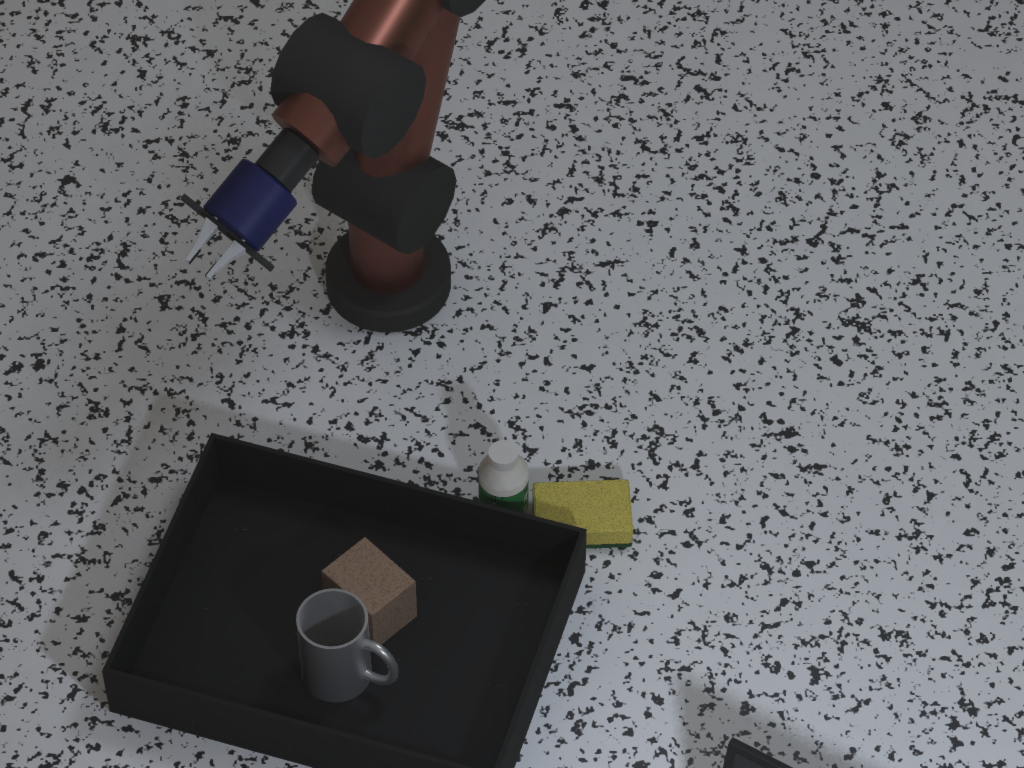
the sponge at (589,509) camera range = 3.27 m.
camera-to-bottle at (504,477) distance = 3.23 m.
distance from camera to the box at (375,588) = 3.17 m.
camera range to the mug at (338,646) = 3.09 m.
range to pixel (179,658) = 3.20 m.
